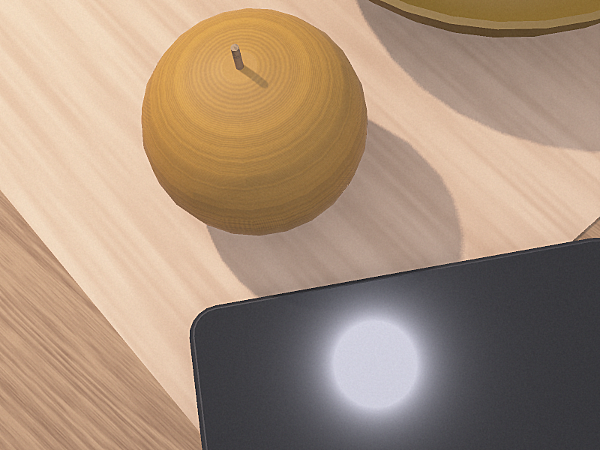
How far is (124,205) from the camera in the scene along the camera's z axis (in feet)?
1.175

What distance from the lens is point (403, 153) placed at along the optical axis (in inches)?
14.02

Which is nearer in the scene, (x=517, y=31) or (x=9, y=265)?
(x=517, y=31)

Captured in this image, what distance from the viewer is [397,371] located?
1.036 ft

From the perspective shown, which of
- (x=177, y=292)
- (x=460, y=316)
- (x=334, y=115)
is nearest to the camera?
(x=334, y=115)

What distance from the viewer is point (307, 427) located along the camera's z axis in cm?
31.1

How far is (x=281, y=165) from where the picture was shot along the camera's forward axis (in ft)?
0.967

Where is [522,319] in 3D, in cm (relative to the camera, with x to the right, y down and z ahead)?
(7.2, 3.1, 31.9)

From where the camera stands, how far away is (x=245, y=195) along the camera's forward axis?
0.299 m

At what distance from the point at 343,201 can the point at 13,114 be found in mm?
134

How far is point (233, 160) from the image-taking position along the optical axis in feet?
0.963

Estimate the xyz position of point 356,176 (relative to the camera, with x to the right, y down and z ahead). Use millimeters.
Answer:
(20, -17, 354)

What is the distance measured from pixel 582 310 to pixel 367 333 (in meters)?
0.070

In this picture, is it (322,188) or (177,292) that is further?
(177,292)

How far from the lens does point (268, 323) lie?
0.326 metres

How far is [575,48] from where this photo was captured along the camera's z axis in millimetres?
367

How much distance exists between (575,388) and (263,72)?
0.139 metres

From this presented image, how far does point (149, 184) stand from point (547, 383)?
0.157 metres

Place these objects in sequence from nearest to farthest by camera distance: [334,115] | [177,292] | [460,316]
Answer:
1. [334,115]
2. [460,316]
3. [177,292]

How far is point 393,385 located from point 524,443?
4.4 cm

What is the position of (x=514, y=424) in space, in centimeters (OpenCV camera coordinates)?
(6.7, 6.2, 30.6)
